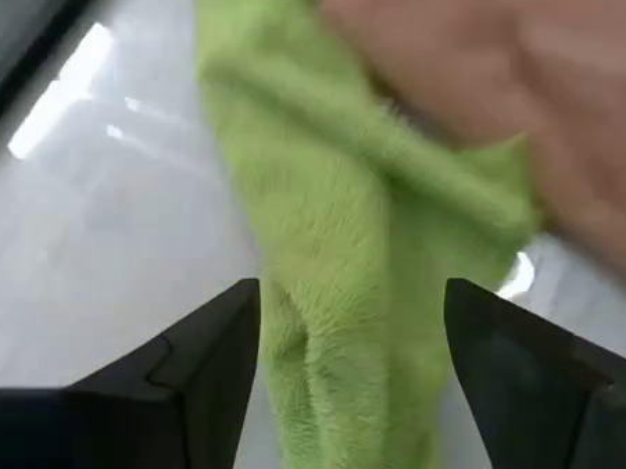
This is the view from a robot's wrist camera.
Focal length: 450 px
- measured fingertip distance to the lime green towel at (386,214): 6 cm
